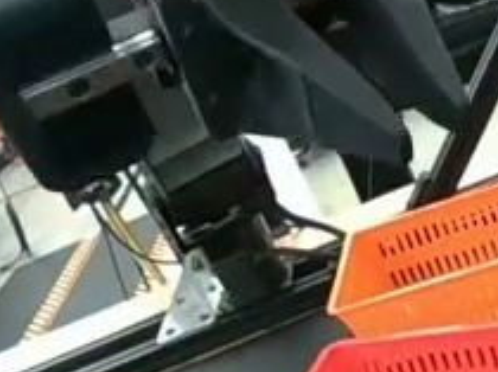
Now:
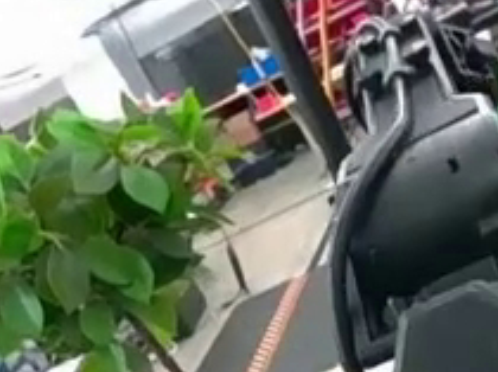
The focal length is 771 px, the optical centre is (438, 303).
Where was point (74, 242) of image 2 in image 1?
out of view
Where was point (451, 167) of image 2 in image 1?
moved
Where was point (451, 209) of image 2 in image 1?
moved
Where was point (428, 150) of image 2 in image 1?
moved
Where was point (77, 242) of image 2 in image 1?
out of view
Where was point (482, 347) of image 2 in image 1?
moved
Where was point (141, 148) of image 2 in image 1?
out of view
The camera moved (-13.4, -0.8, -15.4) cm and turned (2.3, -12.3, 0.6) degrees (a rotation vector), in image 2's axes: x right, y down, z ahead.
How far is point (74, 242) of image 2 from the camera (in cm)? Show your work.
Match in image 1: out of view, so can't triangulate
Estimated depth ≈ 48.2 cm
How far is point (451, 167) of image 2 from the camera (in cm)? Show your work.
Match in image 1: it moved, so can't triangulate
Estimated depth ≈ 24.7 cm
